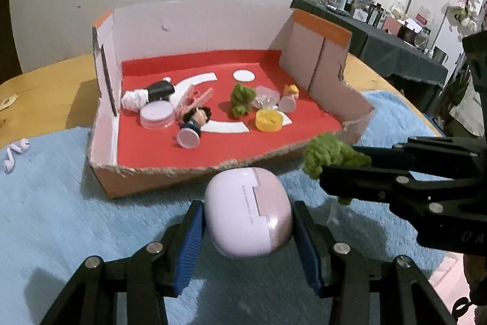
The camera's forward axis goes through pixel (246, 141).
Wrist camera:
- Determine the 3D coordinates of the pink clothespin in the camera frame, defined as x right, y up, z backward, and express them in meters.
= -0.062, 0.057, -0.242
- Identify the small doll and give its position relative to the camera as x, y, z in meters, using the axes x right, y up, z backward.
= -0.051, 0.025, -0.203
